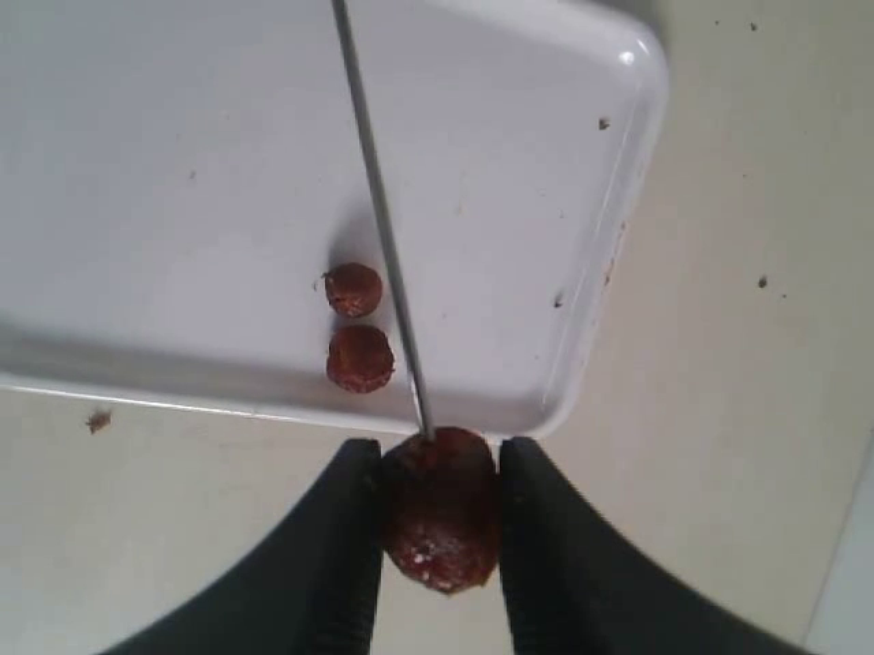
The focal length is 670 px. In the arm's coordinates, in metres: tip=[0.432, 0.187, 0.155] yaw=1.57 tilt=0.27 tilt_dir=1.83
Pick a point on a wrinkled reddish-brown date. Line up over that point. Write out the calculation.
Wrinkled reddish-brown date: pixel (440, 509)
Where the gripper would land: (443, 490)
Error right in the picture ≈ -0.004 m
Error up in the picture ≈ 0.002 m
Picture right, in the arm's axes = (cos(yaw), sin(yaw)) = (cos(1.57), sin(1.57)) = (0.001, 1.000)
Picture up, in the arm's axes = (-sin(yaw), cos(yaw)) = (-1.000, 0.001)
Move = error right × picture right + error up × picture up = -0.004 × (0.001, 1.000) + 0.002 × (-1.000, 0.001) = (-0.002, -0.004) m
New position = tip + move = (0.432, 0.187) + (-0.002, -0.004) = (0.430, 0.183) m
Distance to move = √((-0.002)² + (-0.004)²) = 0.004 m
Lined up to begin with (within 0.02 m)? 0.004 < 0.02, so yes
